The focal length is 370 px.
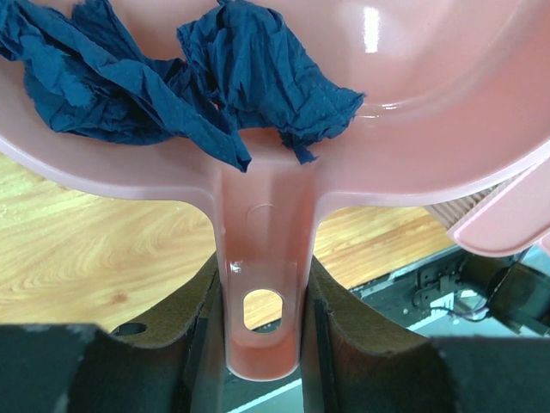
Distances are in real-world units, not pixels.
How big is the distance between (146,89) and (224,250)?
0.145ft

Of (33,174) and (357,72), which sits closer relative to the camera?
(357,72)

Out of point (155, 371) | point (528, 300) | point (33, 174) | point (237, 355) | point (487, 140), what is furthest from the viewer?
point (528, 300)

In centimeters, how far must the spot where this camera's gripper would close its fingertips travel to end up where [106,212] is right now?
29.4

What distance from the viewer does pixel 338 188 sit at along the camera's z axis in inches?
3.61

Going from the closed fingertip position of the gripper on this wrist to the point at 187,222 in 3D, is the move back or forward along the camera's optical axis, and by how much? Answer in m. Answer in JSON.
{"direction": "forward", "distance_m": 0.274}

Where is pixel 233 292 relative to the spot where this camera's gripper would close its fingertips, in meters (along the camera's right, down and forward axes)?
(-0.008, 0.006, -0.042)

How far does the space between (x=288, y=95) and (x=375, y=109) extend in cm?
3.1

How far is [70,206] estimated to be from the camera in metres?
0.371

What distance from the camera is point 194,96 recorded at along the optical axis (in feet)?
0.292

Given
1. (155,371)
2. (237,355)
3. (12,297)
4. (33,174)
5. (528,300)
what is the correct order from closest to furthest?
1. (155,371)
2. (237,355)
3. (33,174)
4. (12,297)
5. (528,300)

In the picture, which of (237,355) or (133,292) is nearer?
(237,355)

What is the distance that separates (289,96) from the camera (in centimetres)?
8.8

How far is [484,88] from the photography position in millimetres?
94

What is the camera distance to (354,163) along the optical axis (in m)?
0.096

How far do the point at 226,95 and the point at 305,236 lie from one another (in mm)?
40

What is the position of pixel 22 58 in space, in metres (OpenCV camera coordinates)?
(-0.058, -0.034, 0.084)

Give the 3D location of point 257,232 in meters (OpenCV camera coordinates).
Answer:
(-0.005, 0.007, 0.099)

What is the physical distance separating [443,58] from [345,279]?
0.468 metres

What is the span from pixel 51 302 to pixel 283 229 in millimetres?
396

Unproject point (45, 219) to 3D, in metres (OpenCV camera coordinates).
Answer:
(-0.231, 0.014, 0.367)

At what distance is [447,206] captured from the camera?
1.145 ft

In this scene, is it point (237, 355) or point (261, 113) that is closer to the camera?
point (261, 113)

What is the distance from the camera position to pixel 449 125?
3.81 inches

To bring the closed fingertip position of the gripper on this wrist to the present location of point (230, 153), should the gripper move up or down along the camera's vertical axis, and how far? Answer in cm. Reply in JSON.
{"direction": "up", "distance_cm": 3.2}

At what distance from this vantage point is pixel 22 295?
0.381 m

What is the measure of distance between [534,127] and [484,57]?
0.077 ft
